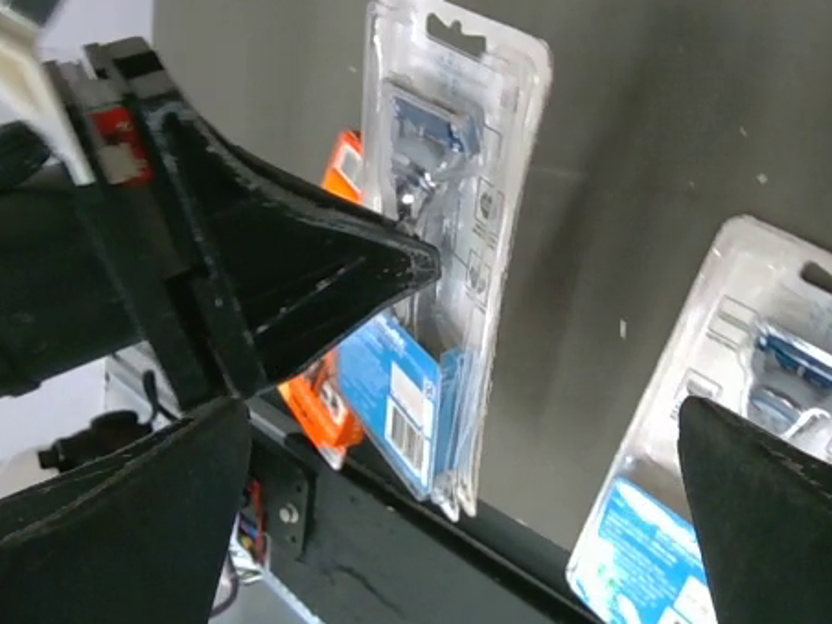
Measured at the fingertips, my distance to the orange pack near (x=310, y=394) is 339 mm.
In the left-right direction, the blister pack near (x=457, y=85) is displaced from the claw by 4 mm to the left.
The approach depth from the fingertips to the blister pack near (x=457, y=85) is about 132 mm.
